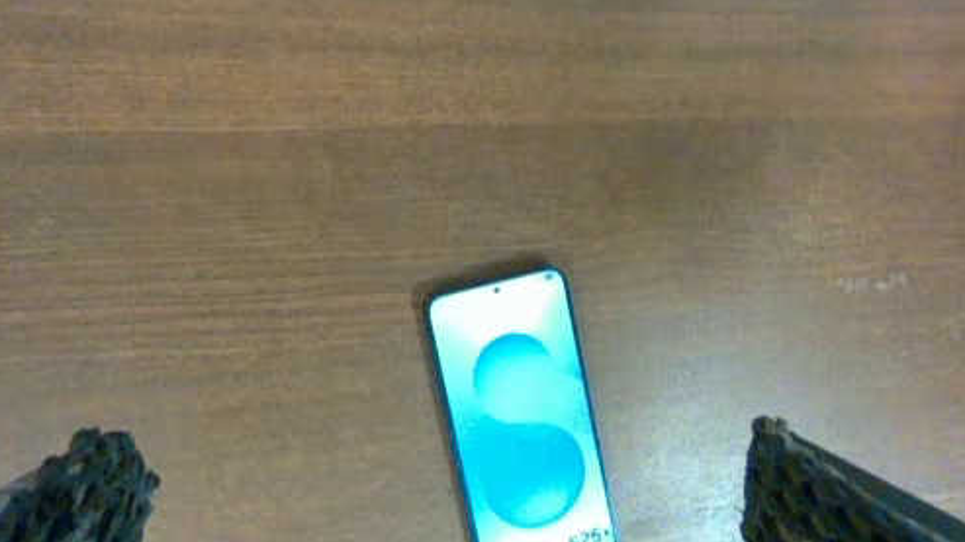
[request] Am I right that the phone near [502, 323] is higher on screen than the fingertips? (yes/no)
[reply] Yes.
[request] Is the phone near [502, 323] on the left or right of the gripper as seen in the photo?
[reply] Easy: right.
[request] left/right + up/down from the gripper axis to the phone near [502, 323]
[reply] Move 0.027 m right and 0.106 m down.
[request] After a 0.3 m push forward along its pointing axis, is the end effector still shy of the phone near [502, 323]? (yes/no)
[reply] No.
